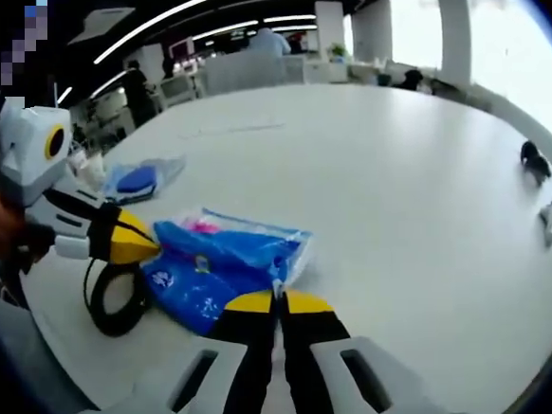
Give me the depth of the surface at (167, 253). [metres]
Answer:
The camera sees the surface at (167, 253) at a depth of 0.157 metres.
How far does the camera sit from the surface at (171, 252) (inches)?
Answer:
Measured from the camera, the surface at (171, 252) is 6.1 inches away.
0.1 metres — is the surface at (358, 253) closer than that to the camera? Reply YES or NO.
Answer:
NO
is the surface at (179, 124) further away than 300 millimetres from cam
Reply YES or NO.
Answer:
YES
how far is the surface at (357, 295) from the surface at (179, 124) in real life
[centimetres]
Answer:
Taking depth into account, the surface at (179, 124) and the surface at (357, 295) are 71.1 centimetres apart.
